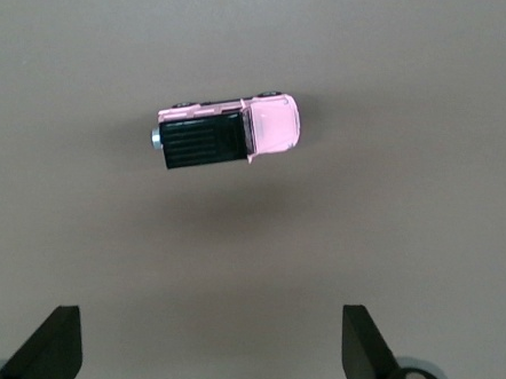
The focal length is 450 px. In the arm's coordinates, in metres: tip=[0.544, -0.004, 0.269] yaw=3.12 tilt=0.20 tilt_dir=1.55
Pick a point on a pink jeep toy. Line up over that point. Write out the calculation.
Pink jeep toy: at (207, 133)
Going straight down, the gripper lands at: (227, 143)
Offset right in the picture ~ -0.017 m
Offset up in the picture ~ 0.010 m
Picture right, in the arm's axes = (cos(yaw), sin(yaw)) = (cos(3.12), sin(3.12)) = (-1.000, 0.022)
Picture up, in the arm's axes = (-sin(yaw), cos(yaw)) = (-0.022, -1.000)
Move = offset right * picture right + offset up * picture up = -0.017 * (-1.000, 0.022) + 0.010 * (-0.022, -1.000) = (0.017, -0.010) m
Goal = tip + move = (0.544, -0.004) + (0.017, -0.010) = (0.561, -0.014) m
Length of the move = sqrt(0.017**2 + (-0.010)**2) = 0.01972 m
Lined up already (within 0.02 m)? 0.01972 < 0.02, so yes
